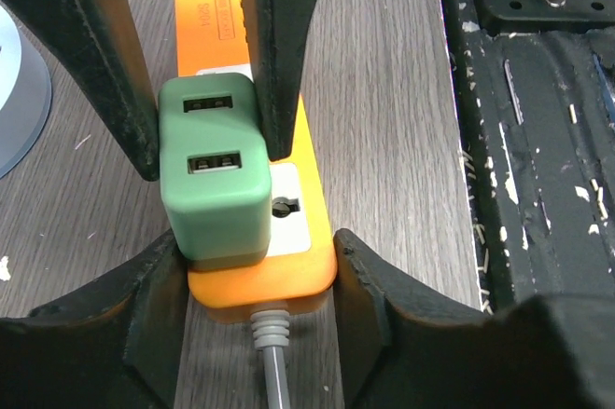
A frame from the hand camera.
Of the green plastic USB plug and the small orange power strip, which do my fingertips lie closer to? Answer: the small orange power strip
